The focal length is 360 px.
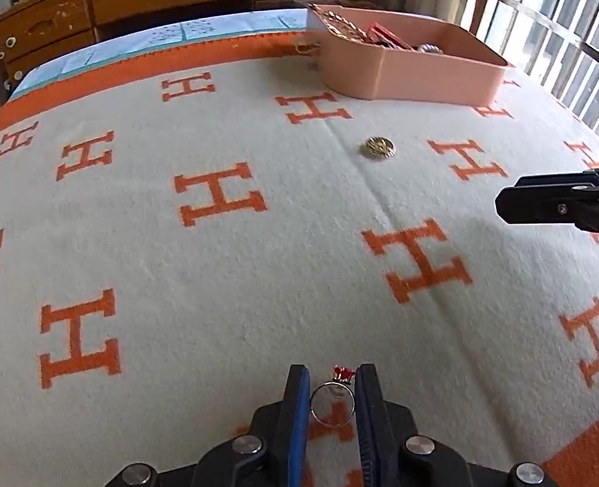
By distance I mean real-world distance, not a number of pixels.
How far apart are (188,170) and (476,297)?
0.18 m

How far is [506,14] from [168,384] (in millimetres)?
1122

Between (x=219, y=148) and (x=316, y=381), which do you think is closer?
(x=316, y=381)

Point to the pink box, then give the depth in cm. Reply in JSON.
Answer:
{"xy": [415, 79], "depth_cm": 26.7}

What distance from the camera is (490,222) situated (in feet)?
0.65

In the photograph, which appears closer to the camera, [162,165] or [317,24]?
[162,165]

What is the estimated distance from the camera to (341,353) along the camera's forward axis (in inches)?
5.68

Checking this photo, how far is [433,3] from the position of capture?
67.2 cm

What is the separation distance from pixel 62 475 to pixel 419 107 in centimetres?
33.9

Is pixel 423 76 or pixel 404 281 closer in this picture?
pixel 404 281

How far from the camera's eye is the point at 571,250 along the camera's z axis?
0.619ft

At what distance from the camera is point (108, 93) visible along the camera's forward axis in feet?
0.94

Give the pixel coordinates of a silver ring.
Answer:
(330, 404)

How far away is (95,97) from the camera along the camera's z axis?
28.5 centimetres

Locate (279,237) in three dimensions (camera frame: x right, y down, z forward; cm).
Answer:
(-1.0, -0.3, 18.2)

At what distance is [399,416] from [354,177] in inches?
6.03

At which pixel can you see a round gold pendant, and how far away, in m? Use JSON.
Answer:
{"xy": [378, 148], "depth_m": 0.226}

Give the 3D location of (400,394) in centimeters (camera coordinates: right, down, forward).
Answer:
(4.1, 6.1, 13.3)

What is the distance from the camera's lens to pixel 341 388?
13.4cm

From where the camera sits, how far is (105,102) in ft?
0.91
